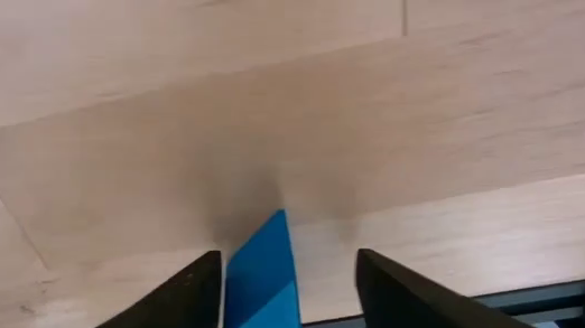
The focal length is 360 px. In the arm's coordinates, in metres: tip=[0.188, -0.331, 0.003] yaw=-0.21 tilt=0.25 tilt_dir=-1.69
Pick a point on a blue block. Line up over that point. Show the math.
Blue block: pixel (266, 297)
Going straight down, the gripper lands at: (285, 267)
Offset right in the image ≈ -0.007 m
Offset up in the image ≈ 0.008 m (measured parallel to the ground, though from here the point appears below the landing spot)
Image right, in the arm's axes = (cos(yaw), sin(yaw)) = (cos(-0.21), sin(-0.21)) = (0.978, -0.208)
Image up, in the arm's axes = (-sin(yaw), cos(yaw)) = (0.208, 0.978)
Move = offset right × image right + offset up × image up = -0.007 × (0.978, -0.208) + 0.008 × (0.208, 0.978) = (-0.005, 0.009) m
New position = tip + move = (0.188, -0.331) + (-0.005, 0.009) = (0.183, -0.322) m
Distance to move = √((-0.005)² + 0.009²) = 0.010 m
Lined up before the move (within 0.02 m)? 0.010 < 0.02, so yes
